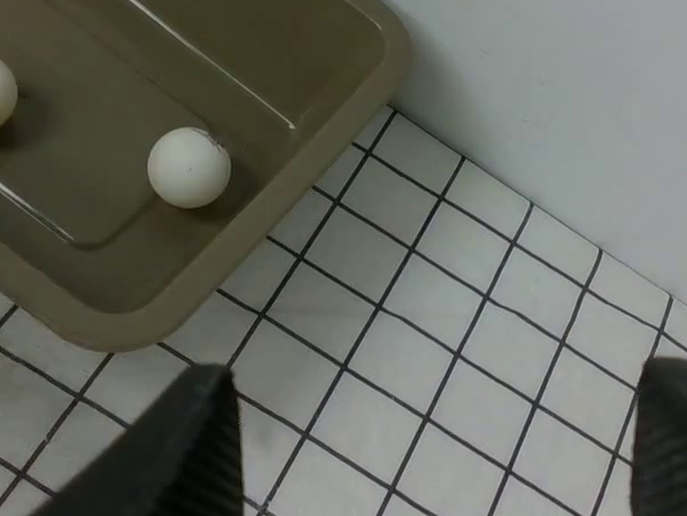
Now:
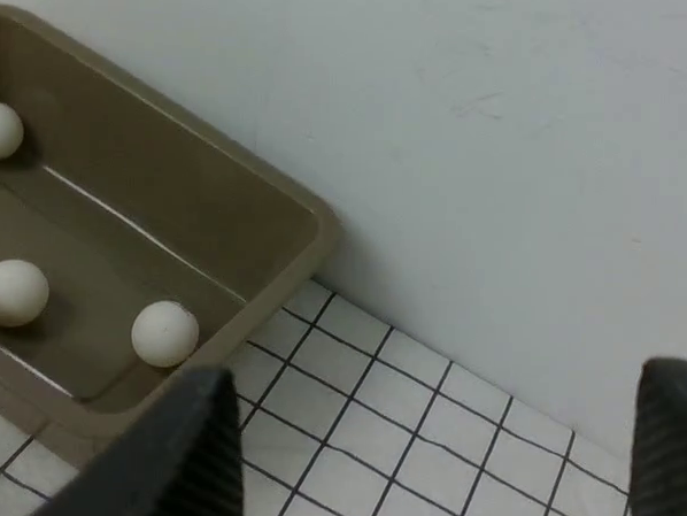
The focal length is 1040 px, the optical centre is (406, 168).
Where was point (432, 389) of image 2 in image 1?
[508, 239]
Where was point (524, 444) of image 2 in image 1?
[613, 311]
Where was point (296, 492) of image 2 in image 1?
[346, 369]
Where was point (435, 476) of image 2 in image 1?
[508, 350]
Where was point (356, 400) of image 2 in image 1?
[418, 253]
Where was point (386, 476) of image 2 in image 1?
[451, 350]
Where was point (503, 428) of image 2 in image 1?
[590, 290]
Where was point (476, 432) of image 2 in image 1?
[557, 296]
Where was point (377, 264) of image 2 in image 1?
[452, 86]
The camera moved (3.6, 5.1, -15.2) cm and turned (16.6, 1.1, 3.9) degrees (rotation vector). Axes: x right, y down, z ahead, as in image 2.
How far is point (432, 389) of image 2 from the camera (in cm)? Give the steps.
In image 1: (508, 239)
Lens distortion: small
Without the rotation = (508, 239) rotated by (-16.6, -1.1, -3.9) degrees = (509, 549)
Parallax in y = 549 - 389 = 160 px
Pixels from centre = 549 - 168 = 381 px
Depth = (focal length * move down - pixels from centre * move ahead) / parallax = (1040 * 5.1 - 381 * (-15.2)) / 160 = (5304 - (-5791.2)) / 160 = 11095.2 / 160 = 69.3 cm
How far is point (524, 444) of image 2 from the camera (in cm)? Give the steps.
In image 1: (613, 311)
Lens distortion: small
Without the rotation = (613, 311) rotated by (-16.6, -1.1, -3.9) degrees = (630, 623)
Parallax in y = 623 - 444 = 179 px
Pixels from centre = 623 - 168 = 455 px
Depth = (focal length * move down - pixels from centre * move ahead) / parallax = (1040 * 5.1 - 455 * (-15.2)) / 179 = (5304 - (-6916)) / 179 = 12220 / 179 = 68.3 cm
